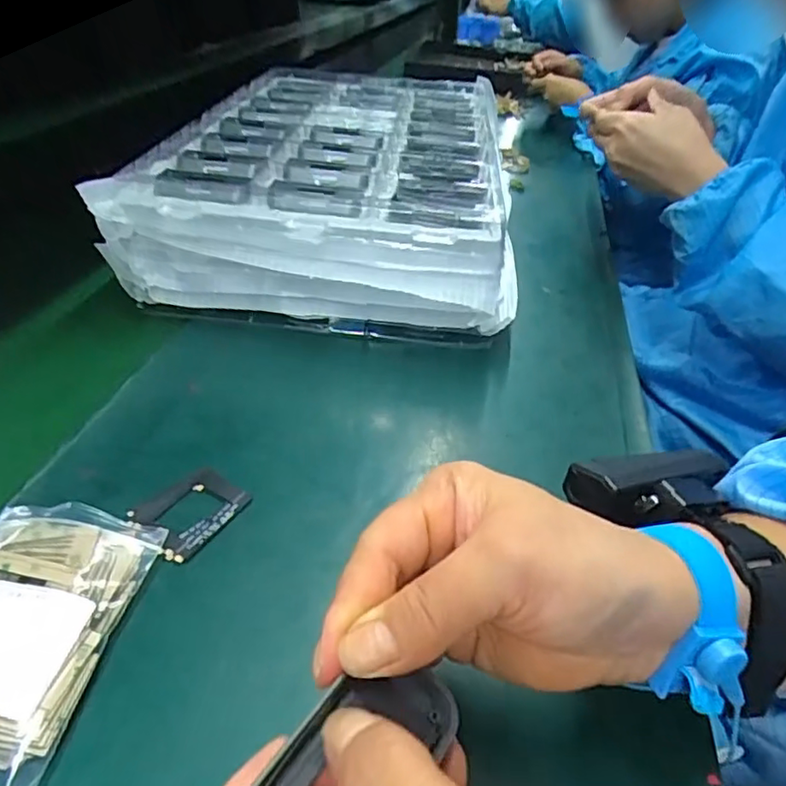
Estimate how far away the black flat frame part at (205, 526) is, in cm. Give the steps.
Edge pixels: (164, 559), (242, 489)
Physical size ≈ 5.8 cm
Apparent size = √((242 − 164)² + (559 − 489)²) = 105 px
Focal length ≈ 590 px
Depth = focal length × physical size / apparent size = 590 × 5.8 / 105 = 32.6 cm
